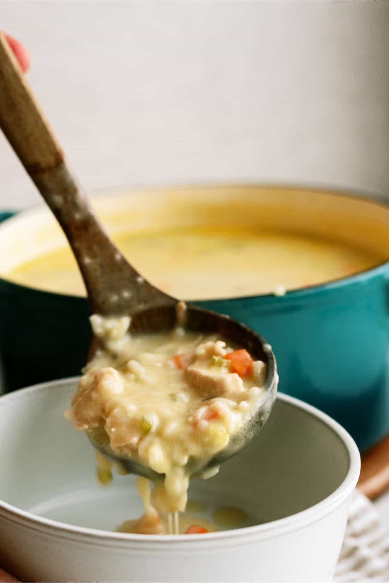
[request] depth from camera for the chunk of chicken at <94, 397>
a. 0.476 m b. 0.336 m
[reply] a. 0.476 m
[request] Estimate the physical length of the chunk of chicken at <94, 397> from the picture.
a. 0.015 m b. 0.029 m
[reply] b. 0.029 m
